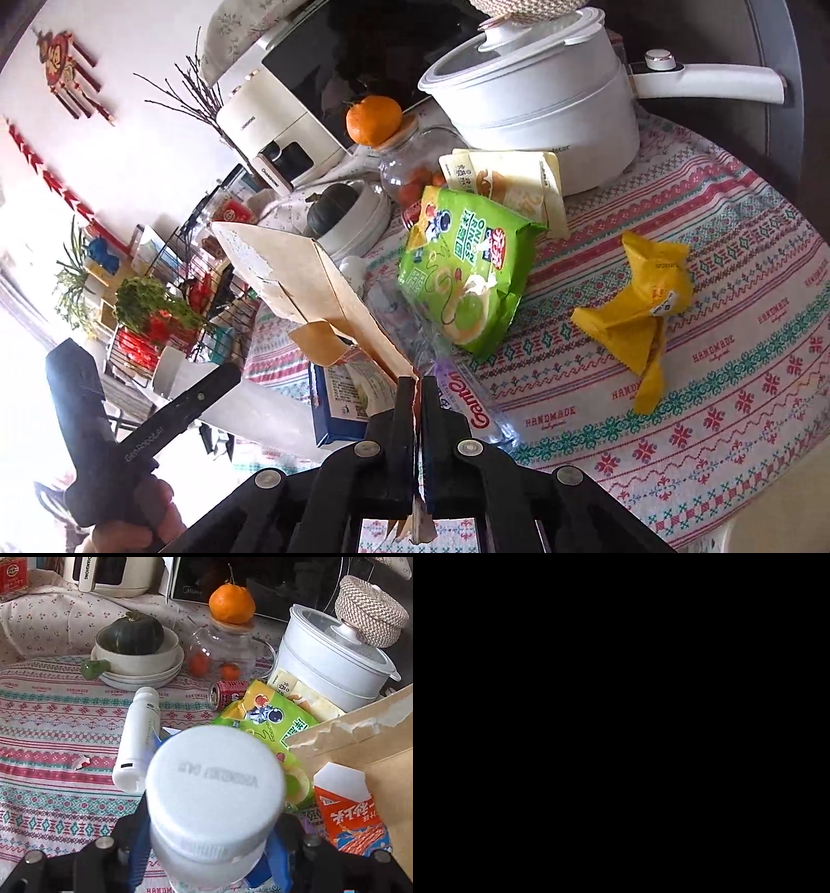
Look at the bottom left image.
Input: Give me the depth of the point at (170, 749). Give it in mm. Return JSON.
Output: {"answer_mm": 84}
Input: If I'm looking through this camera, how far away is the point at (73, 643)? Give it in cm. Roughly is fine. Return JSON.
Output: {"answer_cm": 47}
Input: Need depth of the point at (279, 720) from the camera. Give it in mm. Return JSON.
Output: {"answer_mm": 345}
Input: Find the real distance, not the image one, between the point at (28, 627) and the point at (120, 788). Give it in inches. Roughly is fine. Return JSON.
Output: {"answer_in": 18}
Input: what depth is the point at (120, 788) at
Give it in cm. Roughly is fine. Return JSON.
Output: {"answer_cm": 27}
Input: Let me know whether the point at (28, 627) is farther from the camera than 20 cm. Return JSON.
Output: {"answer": true}
